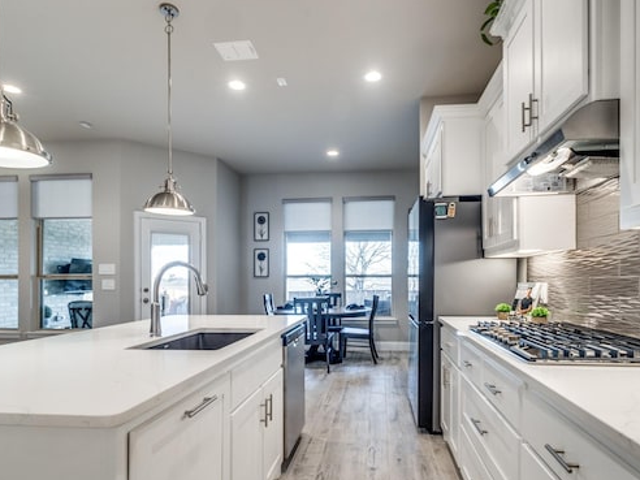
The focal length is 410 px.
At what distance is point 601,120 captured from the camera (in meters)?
1.33

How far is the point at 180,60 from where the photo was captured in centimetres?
315

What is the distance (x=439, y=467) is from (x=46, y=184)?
5.48 m

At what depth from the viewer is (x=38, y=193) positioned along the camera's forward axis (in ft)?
16.9

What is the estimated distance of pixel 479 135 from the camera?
3.16m

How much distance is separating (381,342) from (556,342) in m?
5.08

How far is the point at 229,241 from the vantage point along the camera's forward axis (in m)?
6.40

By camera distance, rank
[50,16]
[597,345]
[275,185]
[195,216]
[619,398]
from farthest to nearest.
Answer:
[275,185] → [195,216] → [50,16] → [597,345] → [619,398]

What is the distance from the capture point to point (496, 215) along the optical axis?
2.81m

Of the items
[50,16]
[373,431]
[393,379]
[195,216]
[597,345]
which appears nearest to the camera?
[597,345]

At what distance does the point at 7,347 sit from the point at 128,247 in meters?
3.54

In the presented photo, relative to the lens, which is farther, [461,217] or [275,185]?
[275,185]

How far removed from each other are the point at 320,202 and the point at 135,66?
3963 millimetres

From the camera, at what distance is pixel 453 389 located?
2620mm

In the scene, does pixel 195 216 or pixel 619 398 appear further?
pixel 195 216

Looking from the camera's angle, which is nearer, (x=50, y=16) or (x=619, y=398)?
(x=619, y=398)

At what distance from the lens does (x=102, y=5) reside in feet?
8.18

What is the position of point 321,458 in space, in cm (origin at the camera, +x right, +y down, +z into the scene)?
(1, 148, 270)

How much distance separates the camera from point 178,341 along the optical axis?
7.23ft

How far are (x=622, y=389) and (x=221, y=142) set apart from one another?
4.91 metres

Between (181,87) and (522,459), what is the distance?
11.9ft

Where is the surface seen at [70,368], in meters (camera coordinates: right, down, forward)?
(-0.84, 0.43, 1.31)

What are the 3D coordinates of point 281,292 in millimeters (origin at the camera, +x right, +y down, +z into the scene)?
(-655, 877, 6769)
